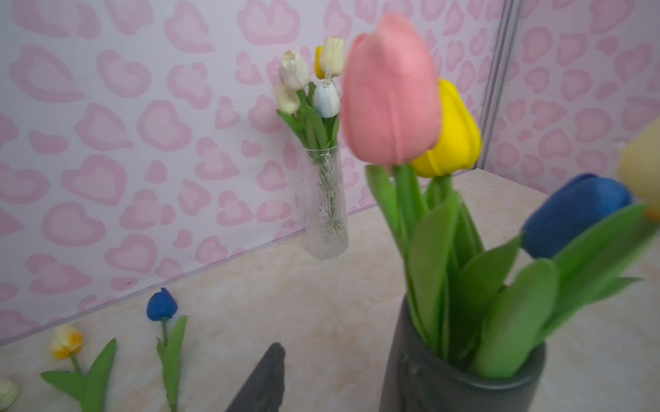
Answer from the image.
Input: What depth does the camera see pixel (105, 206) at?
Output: approximately 42.0cm
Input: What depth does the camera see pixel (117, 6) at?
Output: approximately 34.6cm
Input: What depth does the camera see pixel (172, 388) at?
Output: approximately 31.9cm
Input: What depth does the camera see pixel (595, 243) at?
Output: approximately 9.4cm
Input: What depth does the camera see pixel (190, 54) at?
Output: approximately 39.8cm
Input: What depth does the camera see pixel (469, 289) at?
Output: approximately 12.1cm
